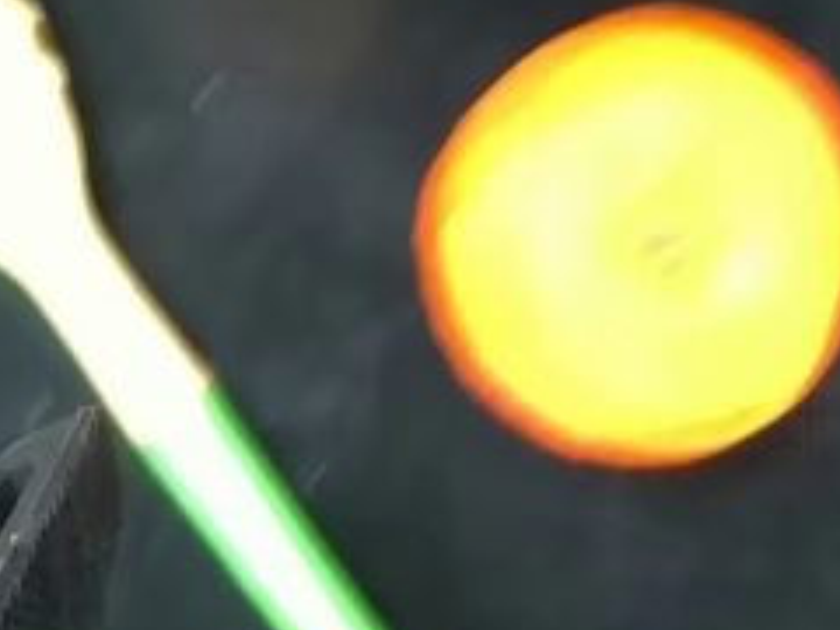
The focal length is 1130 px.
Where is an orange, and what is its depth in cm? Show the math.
Position in the image: (649, 197)
Opposite edges: (498, 82), (808, 391)
Size in the image = sqrt((808 - 498)**2 + (391 - 82)**2) = 438 px
Real size ~ 7.2 cm
Distance from the camera = focal length * real size / size in the image = 1130 * 7.2 / 438 = 18.6 cm
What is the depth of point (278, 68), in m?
0.212
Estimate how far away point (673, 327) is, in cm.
17.7
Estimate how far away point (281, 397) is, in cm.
22.6
